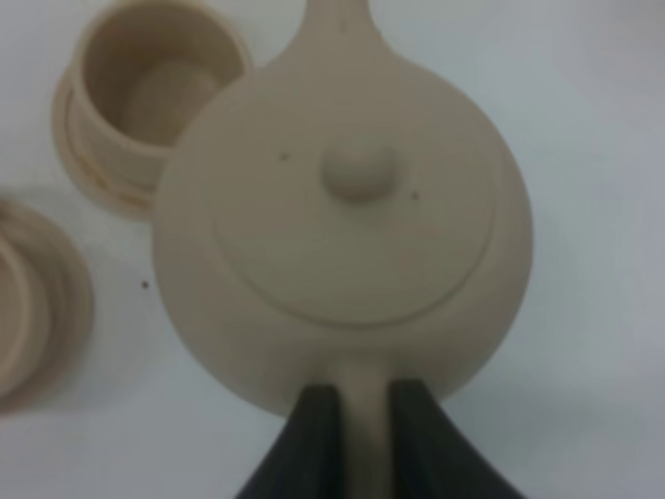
Between the spot at [56, 440] and the spot at [322, 438], the object deeper in the scene is the spot at [56, 440].
The extra depth of the spot at [639, 301] over the spot at [117, 367] is 3.1 inches.
The depth of the spot at [184, 439] is 8.8 inches.
The photo places the spot at [220, 462] at a depth of 8.9 inches.
A string stretched from the spot at [322, 438] to the spot at [56, 440] would measure 6.0 inches.
The camera sees the spot at [368, 394] at a depth of 4.4 inches.
The real-world distance between the spot at [117, 367] and the spot at [220, 462] is approximately 1.9 inches.
